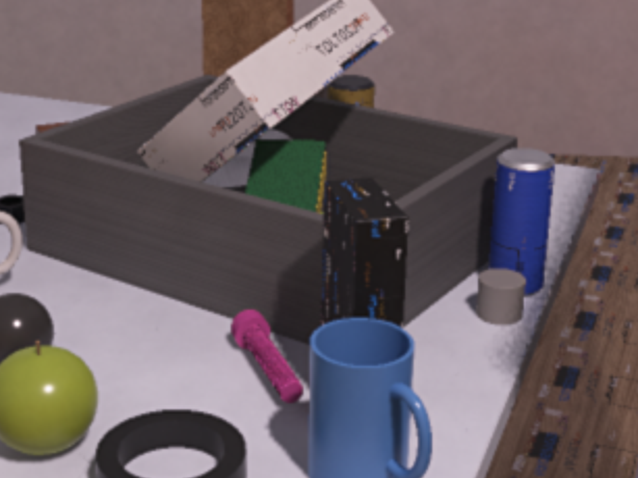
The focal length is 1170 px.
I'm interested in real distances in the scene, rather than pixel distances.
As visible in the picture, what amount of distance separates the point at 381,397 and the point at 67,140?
542mm

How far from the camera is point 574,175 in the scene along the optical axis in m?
1.433

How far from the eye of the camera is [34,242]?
46.87 inches

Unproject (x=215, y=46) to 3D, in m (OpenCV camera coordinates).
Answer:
(-0.244, -0.451, 2.727)

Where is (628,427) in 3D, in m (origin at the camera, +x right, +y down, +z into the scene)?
(0.681, 0.413, 2.617)

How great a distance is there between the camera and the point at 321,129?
51.25 inches

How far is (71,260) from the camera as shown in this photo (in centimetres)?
116.8

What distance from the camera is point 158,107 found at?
1.304 meters

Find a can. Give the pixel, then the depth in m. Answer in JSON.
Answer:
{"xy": [522, 215], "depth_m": 1.085}

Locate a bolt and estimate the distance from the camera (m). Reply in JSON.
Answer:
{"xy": [264, 354], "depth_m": 0.966}

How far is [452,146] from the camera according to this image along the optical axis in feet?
3.990

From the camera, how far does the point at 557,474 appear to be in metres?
2.445

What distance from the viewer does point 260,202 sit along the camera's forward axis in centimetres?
101.0
